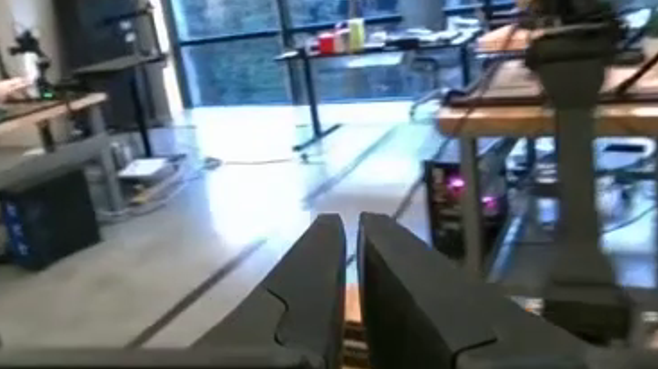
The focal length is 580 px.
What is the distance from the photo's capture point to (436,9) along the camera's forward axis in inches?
179.33

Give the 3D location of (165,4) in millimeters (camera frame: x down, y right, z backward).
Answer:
(-1691, -1535, -5263)

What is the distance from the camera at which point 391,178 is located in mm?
3784

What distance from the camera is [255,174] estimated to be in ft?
14.012

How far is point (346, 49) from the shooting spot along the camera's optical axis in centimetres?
463.6

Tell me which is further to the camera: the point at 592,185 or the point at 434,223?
the point at 434,223

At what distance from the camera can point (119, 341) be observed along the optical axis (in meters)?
2.379

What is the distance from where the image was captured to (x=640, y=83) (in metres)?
1.886

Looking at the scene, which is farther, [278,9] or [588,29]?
[278,9]

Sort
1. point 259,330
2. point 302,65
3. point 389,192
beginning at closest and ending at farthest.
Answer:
1. point 259,330
2. point 389,192
3. point 302,65

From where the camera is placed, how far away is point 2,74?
378.6 cm

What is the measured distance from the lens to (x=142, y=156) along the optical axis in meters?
4.521

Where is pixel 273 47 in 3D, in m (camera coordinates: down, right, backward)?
(-1.239, -0.506, -5.145)

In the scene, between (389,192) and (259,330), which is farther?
(389,192)

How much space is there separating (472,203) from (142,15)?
3.266 metres

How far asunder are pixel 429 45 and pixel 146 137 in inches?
91.83

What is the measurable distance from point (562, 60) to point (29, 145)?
3.808 meters

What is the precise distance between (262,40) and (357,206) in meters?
2.392

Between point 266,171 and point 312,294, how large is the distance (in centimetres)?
429.0

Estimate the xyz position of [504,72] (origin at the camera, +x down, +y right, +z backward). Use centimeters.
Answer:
(-47.8, 74.3, -247.3)

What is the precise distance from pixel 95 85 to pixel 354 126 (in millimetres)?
2218

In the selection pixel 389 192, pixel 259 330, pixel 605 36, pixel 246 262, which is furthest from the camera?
pixel 389 192

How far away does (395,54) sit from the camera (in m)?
4.726
